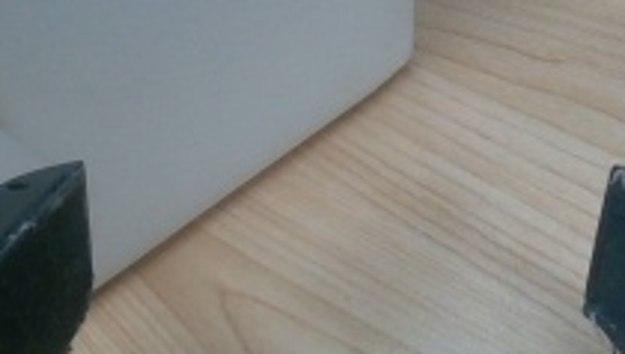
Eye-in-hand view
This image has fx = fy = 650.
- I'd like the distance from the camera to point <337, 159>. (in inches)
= 8
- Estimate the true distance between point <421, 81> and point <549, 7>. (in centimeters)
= 6
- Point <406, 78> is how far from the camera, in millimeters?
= 214
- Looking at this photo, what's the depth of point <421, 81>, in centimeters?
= 21
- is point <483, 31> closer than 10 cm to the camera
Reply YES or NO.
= NO
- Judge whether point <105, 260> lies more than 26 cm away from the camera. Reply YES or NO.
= NO
